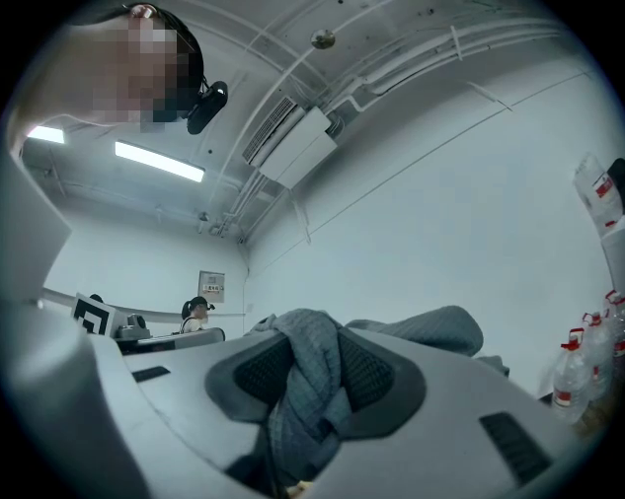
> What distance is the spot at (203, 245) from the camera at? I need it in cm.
roughly 254 cm
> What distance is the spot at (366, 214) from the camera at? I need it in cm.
roughly 134 cm
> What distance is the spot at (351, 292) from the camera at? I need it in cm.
roughly 129 cm
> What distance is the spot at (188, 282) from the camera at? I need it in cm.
roughly 212 cm
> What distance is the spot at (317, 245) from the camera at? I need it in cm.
roughly 171 cm
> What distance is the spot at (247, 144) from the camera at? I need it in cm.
roughly 149 cm
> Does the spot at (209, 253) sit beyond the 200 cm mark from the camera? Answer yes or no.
yes
